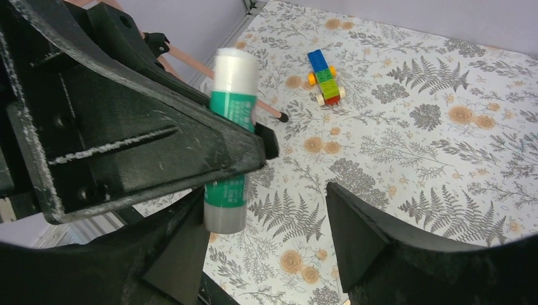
Operator: Identify whether the glue stick located at (232, 103) is left or right of the gripper in the image.
Robot: left
